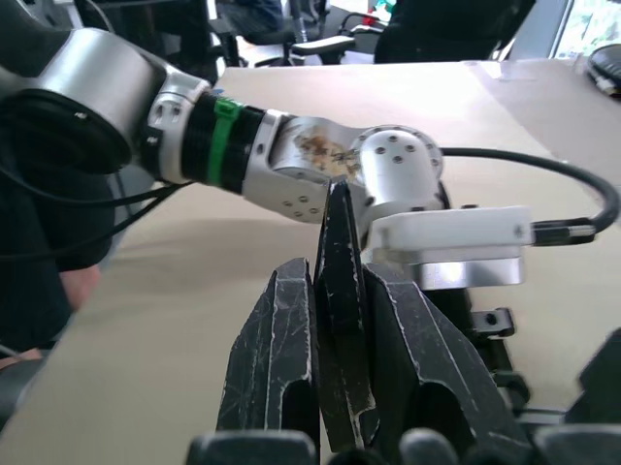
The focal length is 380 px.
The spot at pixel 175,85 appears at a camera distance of 22.7cm.
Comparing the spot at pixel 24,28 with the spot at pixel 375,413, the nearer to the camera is the spot at pixel 375,413.
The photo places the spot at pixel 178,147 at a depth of 22.3cm.
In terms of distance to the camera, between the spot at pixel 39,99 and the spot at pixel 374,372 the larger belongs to the spot at pixel 39,99.
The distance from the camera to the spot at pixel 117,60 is 21.4cm.
